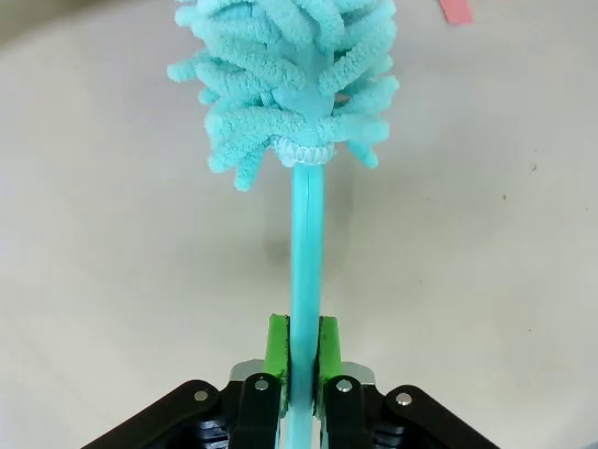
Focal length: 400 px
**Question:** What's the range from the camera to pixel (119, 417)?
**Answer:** Roughly 29.7 cm.

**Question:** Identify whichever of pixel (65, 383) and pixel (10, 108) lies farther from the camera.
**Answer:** My answer is pixel (65, 383).

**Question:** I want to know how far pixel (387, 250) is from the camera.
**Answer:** 21.5 cm from the camera.

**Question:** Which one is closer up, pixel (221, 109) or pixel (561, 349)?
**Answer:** Pixel (221, 109).

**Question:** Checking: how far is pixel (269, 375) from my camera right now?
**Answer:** 10.9 cm, roughly.

